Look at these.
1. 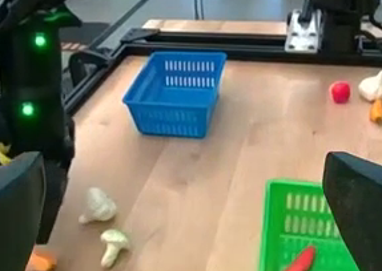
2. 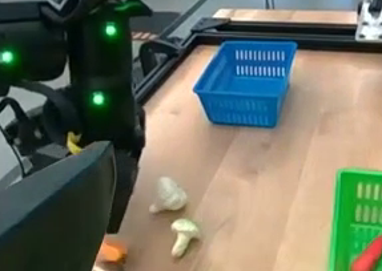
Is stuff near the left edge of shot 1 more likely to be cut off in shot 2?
no
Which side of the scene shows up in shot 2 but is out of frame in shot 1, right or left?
left
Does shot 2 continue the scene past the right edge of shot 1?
no
